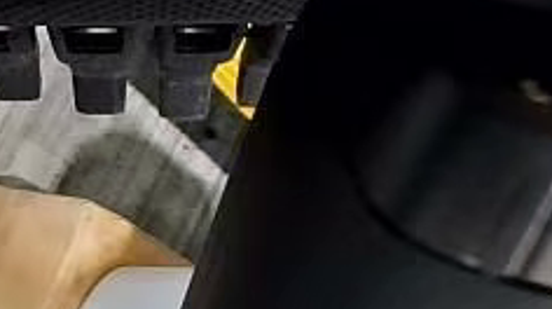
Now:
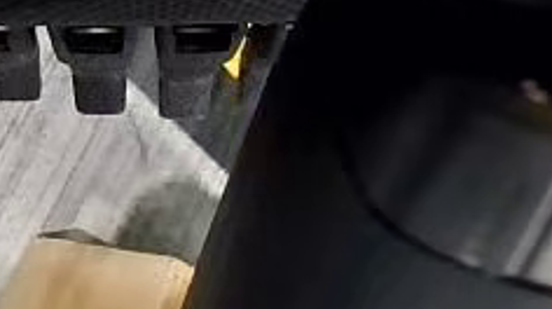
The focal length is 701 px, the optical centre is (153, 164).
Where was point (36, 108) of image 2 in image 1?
out of view
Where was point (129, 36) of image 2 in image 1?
on the gripper
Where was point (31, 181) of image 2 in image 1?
out of view
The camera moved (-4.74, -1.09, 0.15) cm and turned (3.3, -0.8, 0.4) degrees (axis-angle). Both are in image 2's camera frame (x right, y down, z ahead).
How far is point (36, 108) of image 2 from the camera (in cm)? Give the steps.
Match in image 1: out of view, so can't triangulate
Depth by eye ≈ 57.0 cm
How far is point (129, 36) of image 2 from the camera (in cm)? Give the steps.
Match in image 1: it moves with the camera, so can't triangulate
Depth by eye ≈ 16.3 cm
